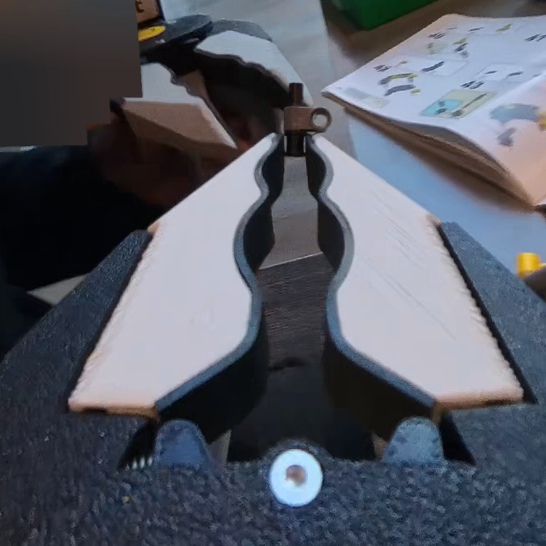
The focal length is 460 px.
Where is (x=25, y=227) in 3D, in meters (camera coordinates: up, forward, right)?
(0.035, 0.323, -0.168)

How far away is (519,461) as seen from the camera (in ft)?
0.20

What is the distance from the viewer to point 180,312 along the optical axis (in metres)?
0.08

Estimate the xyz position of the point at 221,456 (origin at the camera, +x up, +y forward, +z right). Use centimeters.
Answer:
(-5.9, 17.1, -1.6)

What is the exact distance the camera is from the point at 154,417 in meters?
0.07

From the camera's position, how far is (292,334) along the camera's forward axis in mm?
209

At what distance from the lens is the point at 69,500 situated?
0.187 feet

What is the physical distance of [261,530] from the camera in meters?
0.05

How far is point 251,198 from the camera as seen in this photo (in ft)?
0.34

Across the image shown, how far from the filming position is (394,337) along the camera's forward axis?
7.5 cm

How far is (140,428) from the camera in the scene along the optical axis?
67mm
